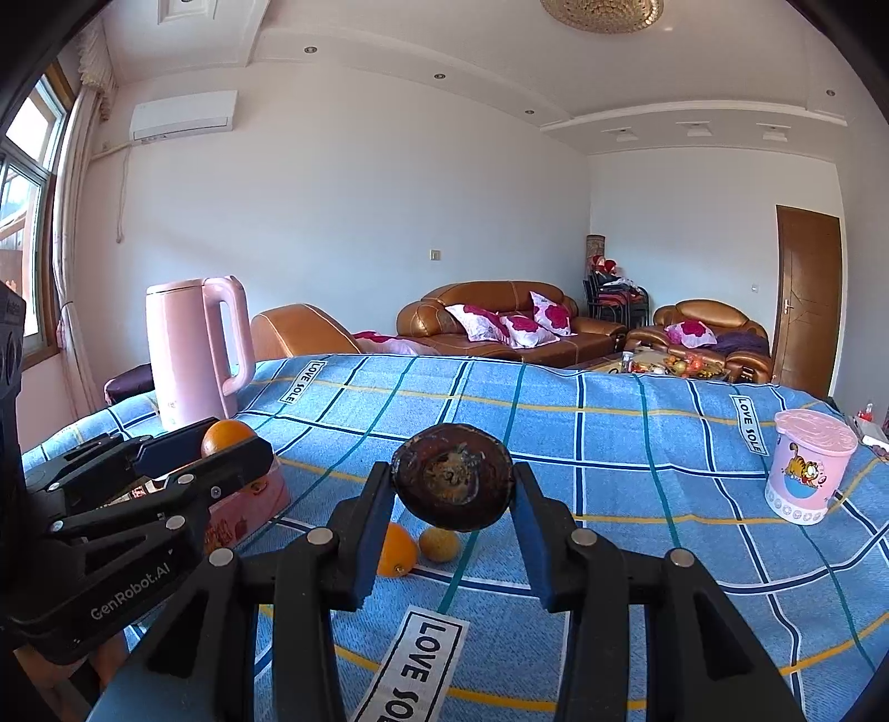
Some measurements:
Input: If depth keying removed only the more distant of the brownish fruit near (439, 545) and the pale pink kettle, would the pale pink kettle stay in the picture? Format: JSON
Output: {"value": "no"}
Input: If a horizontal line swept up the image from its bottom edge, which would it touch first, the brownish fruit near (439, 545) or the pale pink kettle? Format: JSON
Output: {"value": "the brownish fruit"}
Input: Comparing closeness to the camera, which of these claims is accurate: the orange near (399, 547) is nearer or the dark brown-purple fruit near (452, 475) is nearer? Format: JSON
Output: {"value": "the dark brown-purple fruit is nearer"}
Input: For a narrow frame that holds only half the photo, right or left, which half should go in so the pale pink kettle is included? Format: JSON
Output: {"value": "left"}
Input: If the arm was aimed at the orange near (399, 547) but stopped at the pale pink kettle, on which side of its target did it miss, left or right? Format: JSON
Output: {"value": "left"}
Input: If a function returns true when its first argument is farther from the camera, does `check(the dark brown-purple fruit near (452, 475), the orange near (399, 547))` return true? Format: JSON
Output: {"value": "no"}
